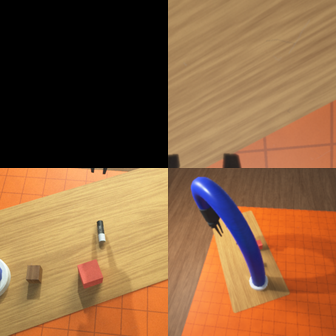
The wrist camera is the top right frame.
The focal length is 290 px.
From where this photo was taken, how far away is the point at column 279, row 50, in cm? Somewhere near 19.4cm.
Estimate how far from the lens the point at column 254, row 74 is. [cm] Approximately 19.8cm.
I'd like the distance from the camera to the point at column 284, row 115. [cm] The point at column 284, row 115 sits about 20.8cm away.
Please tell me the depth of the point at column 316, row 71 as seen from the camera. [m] 0.200m from the camera.
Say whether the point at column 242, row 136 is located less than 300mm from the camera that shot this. Yes.
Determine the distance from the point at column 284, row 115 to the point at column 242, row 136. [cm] The distance is about 3.5cm.
